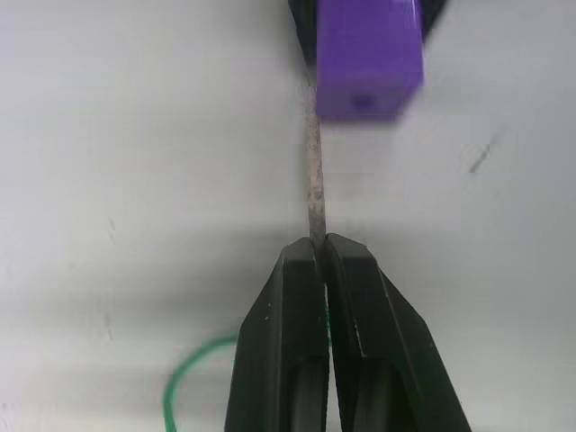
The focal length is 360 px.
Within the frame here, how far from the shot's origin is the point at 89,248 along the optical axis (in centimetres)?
12.4

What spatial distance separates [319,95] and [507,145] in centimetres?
6.5

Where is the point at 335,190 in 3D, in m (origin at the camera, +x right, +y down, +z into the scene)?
(0.015, -0.008, 0.115)

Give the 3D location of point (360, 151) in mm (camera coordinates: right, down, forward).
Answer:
(24, -21, 117)

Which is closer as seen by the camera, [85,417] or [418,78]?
[418,78]

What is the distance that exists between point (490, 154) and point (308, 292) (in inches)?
3.36

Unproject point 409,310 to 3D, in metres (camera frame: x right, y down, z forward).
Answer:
(0.023, 0.018, 0.067)

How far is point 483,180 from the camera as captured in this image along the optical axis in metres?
0.113

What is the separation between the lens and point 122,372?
0.375 ft

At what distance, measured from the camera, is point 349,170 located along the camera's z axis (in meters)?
0.116

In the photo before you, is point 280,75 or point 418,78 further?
point 280,75

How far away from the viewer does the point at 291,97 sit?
0.123m

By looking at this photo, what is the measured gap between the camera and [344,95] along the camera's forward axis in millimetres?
101

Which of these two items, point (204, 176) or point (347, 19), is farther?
point (204, 176)

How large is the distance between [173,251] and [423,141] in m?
0.091

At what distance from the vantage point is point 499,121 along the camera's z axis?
0.116 metres

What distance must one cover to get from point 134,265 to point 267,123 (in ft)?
0.218

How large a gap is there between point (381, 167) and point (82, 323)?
113 millimetres

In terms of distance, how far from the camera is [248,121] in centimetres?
12.3

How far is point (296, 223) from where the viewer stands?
113 mm

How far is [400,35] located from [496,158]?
5.3 cm
